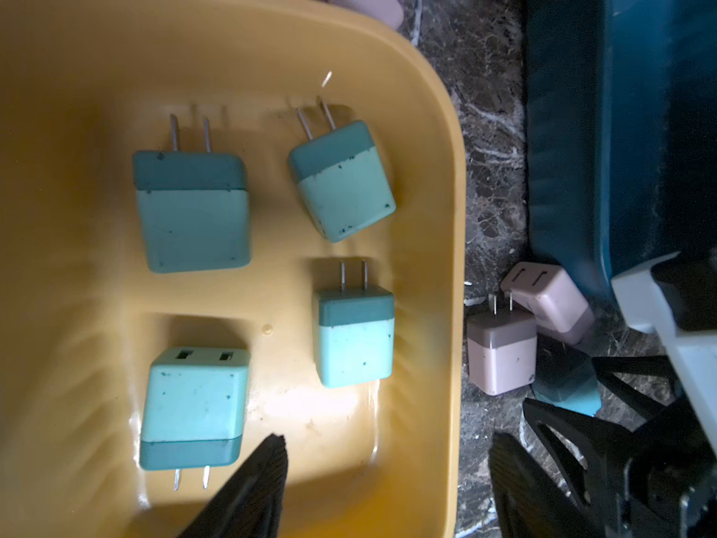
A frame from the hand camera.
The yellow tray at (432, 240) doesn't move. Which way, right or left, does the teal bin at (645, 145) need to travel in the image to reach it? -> left
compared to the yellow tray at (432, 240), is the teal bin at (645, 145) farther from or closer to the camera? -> farther
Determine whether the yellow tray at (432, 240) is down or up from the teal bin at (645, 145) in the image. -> down
